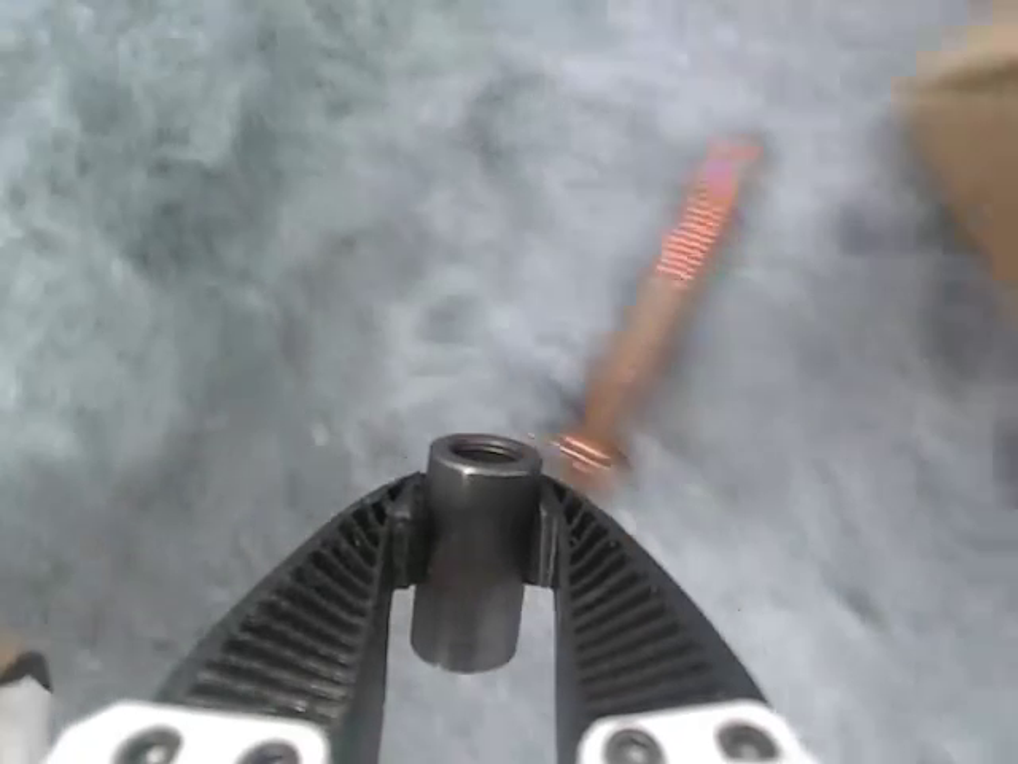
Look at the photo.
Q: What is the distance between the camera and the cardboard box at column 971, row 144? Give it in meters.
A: 0.137 m
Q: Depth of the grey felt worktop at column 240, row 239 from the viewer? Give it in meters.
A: 0.148 m
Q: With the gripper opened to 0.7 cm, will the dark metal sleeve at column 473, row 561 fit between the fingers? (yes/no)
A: no
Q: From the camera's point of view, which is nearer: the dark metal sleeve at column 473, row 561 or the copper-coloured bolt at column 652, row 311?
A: the dark metal sleeve
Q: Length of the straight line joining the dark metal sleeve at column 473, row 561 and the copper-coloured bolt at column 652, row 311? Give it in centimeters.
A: 6.5 cm
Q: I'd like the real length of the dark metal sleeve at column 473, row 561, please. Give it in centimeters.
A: 4.0 cm
